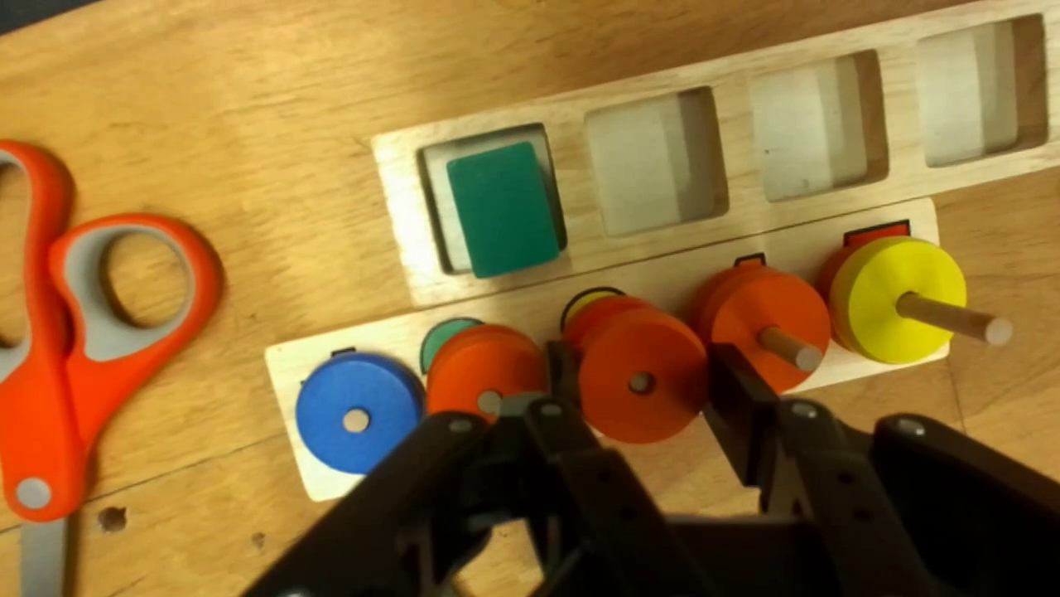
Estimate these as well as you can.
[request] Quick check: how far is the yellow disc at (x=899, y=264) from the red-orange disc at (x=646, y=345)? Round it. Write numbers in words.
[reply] eight centimetres
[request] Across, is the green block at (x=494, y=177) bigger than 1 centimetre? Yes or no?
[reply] yes
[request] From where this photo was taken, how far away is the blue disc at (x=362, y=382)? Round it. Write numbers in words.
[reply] eighteen centimetres
